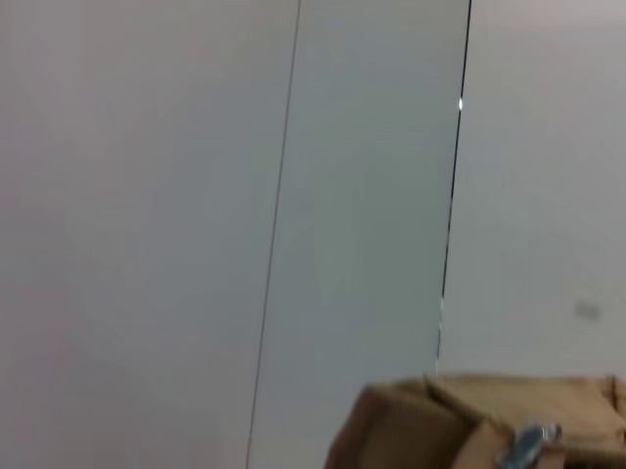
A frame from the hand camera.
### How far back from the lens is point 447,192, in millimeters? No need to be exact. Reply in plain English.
Looks like 912 millimetres.

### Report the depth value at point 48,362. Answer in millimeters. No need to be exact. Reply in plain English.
Roughly 412 millimetres.

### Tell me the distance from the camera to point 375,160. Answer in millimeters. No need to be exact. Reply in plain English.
Looks like 735 millimetres.

